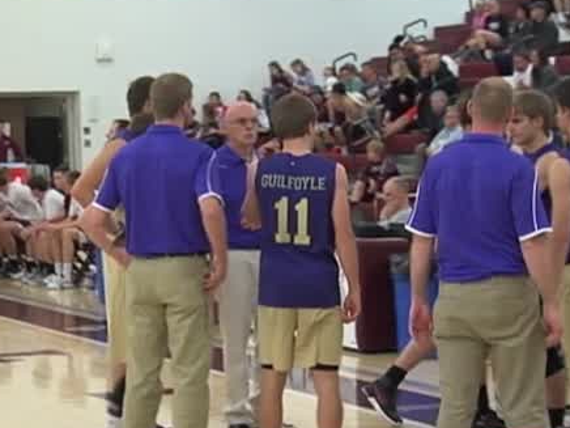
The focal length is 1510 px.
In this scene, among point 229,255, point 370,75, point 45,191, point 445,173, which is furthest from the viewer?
point 370,75

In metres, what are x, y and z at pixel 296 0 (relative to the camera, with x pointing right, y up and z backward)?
(0.18, 3.53, -25.11)

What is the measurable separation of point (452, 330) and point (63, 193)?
11103 millimetres

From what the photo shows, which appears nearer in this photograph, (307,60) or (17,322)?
(17,322)

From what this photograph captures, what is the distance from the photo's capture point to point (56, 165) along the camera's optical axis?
78.2 feet

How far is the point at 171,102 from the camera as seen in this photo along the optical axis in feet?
19.9

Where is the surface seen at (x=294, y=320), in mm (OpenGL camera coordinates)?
(40, -433, -6157)

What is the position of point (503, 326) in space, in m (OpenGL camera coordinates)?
(0.78, -0.40, -5.40)

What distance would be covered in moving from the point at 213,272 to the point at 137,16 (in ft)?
61.5

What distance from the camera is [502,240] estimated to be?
5417 mm

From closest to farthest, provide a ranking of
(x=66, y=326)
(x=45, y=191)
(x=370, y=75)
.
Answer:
(x=66, y=326), (x=45, y=191), (x=370, y=75)

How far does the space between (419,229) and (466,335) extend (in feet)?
1.41

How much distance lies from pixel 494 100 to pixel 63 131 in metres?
19.3

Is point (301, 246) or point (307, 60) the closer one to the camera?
point (301, 246)

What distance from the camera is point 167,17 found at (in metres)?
24.5

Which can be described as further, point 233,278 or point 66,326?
point 66,326

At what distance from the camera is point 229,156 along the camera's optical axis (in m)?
7.08

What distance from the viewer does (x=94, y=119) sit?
24019 mm

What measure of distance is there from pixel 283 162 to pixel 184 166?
428 mm

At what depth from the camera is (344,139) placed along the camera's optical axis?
746 inches

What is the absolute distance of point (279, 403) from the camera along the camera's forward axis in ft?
20.1

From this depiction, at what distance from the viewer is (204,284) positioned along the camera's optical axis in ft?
19.8

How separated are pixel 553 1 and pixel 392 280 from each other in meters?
12.4
